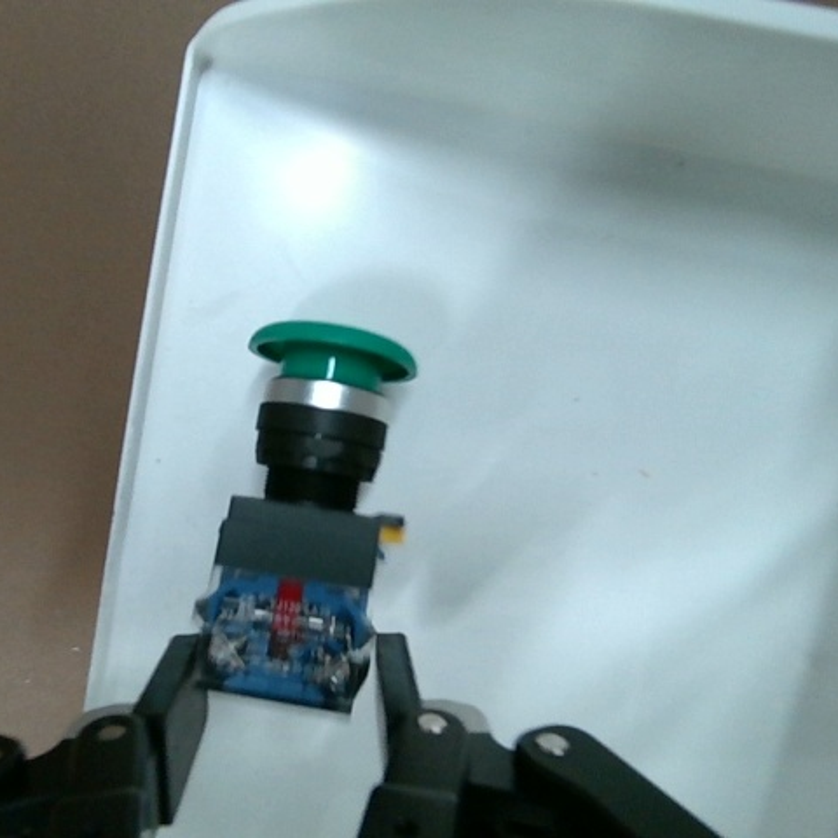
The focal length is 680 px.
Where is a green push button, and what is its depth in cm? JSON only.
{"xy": [350, 357], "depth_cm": 17.5}
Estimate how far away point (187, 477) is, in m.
0.247
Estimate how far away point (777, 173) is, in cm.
22.6
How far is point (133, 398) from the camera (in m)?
0.244
